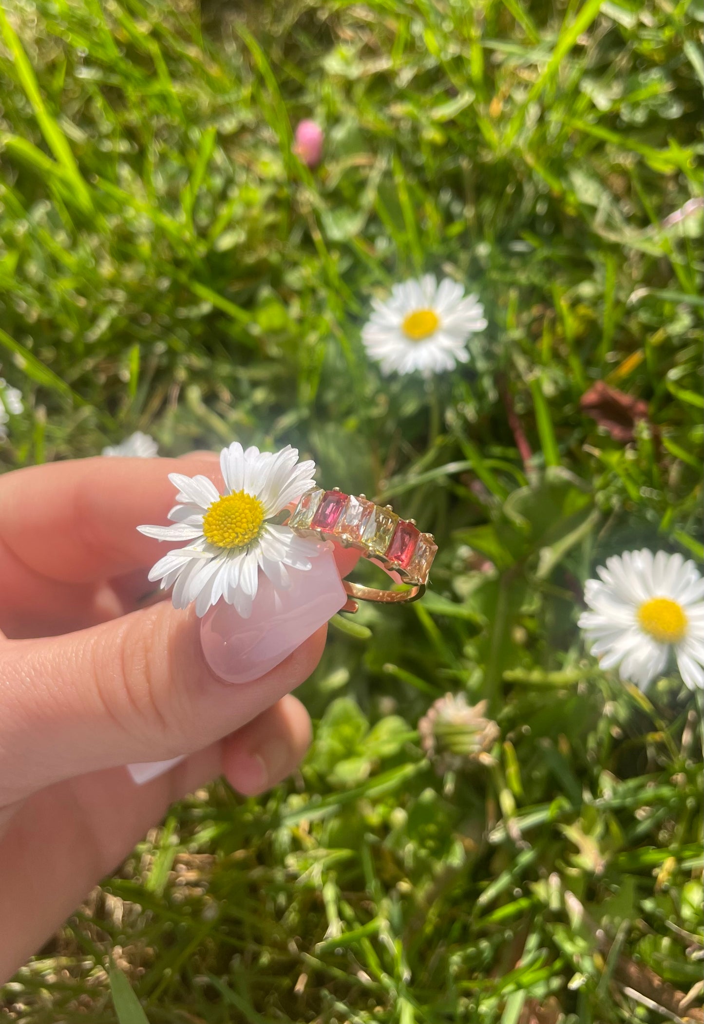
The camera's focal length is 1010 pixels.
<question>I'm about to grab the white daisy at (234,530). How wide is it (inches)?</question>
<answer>1.0 inches</answer>
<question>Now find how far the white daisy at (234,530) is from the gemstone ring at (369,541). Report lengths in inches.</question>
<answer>0.7 inches</answer>
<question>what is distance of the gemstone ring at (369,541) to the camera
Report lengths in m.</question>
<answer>0.126 meters</answer>
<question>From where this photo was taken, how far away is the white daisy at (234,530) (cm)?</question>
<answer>12.4 centimeters</answer>
